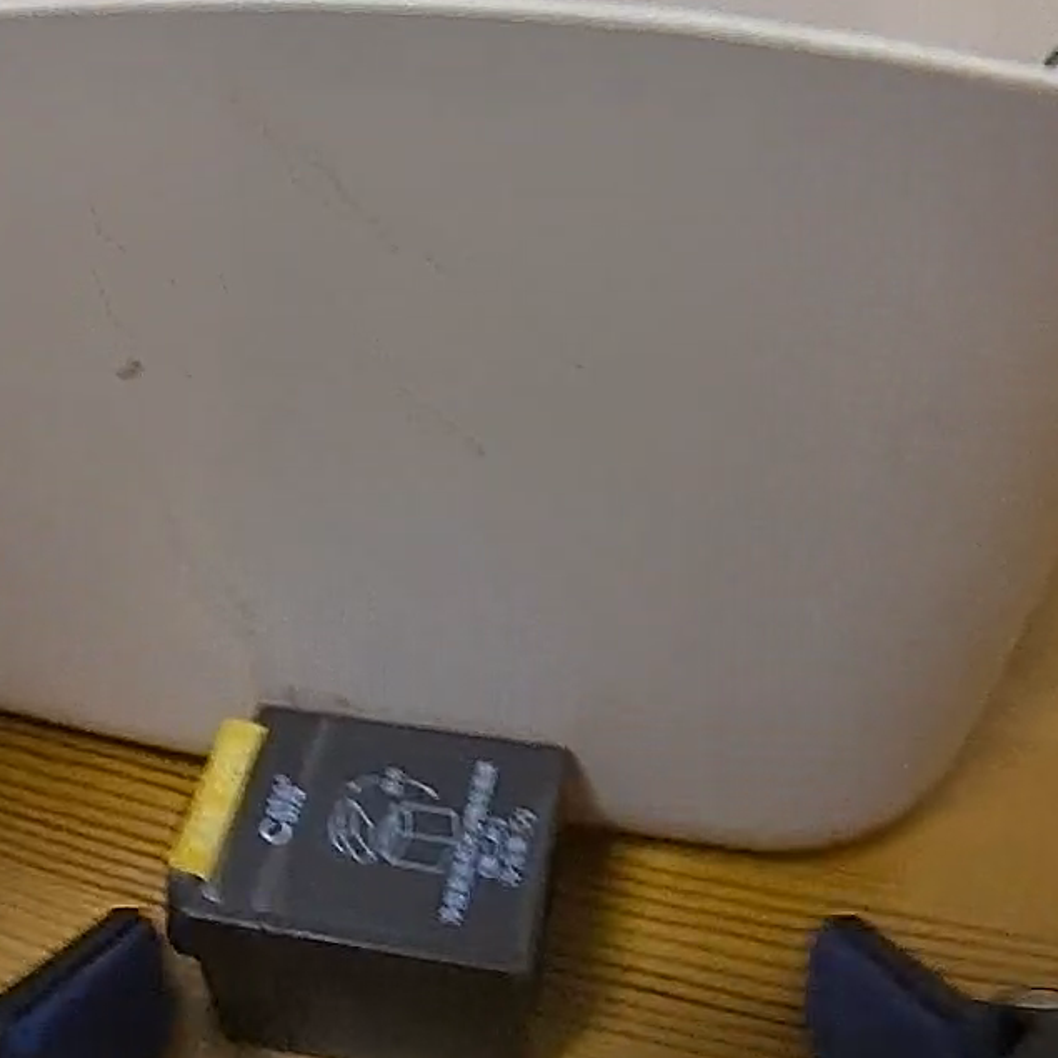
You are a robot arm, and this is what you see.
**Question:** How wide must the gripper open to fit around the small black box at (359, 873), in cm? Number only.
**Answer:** 4.2

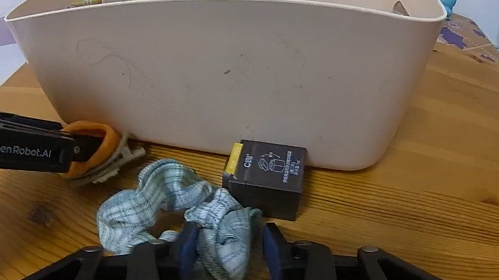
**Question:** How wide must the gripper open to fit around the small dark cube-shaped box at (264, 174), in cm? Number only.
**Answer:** 4.2

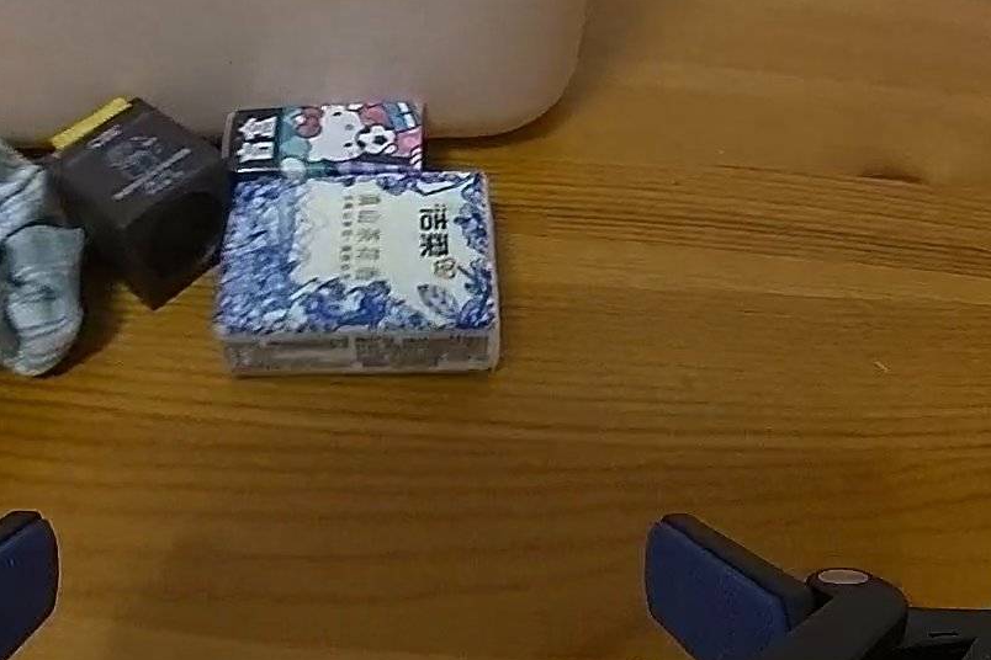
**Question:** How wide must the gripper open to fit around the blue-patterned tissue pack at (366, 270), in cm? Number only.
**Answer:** 6.3

